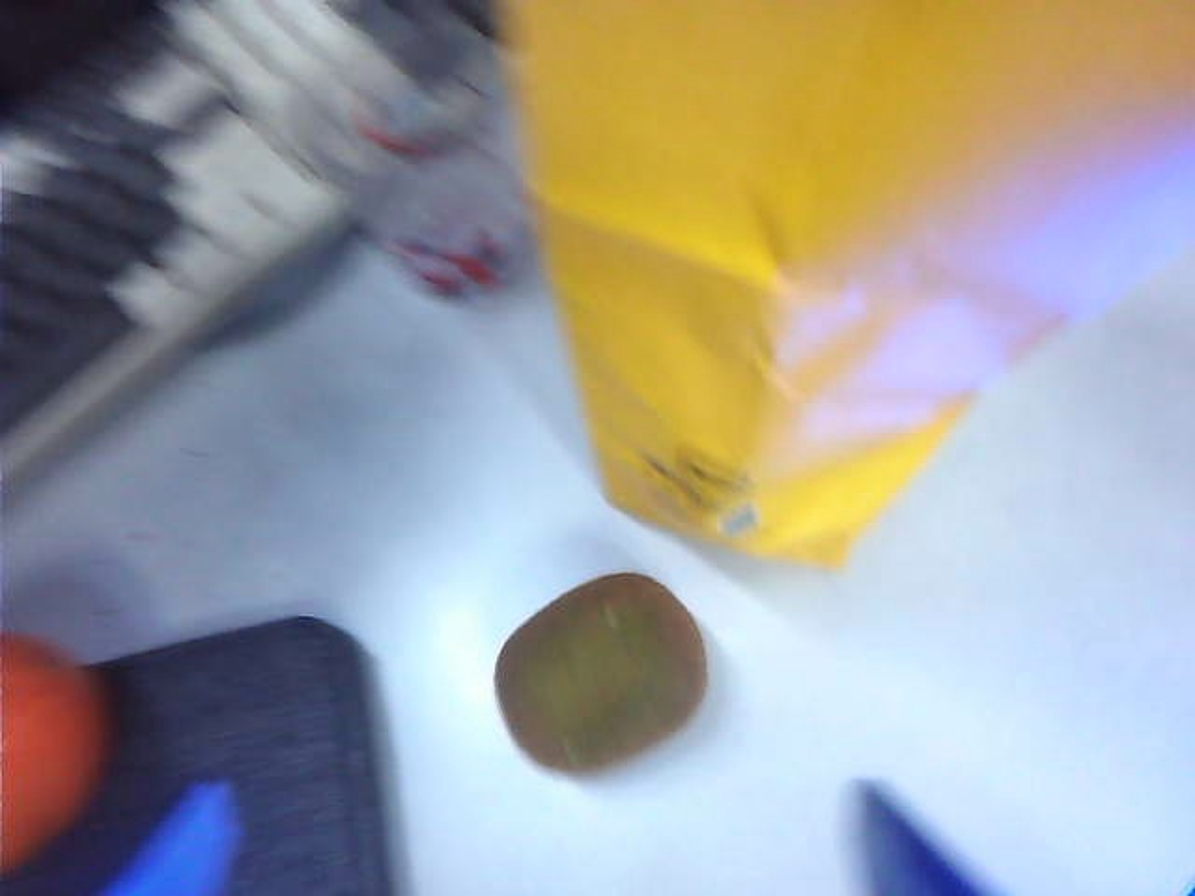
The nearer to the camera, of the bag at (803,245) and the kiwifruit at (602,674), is the bag.
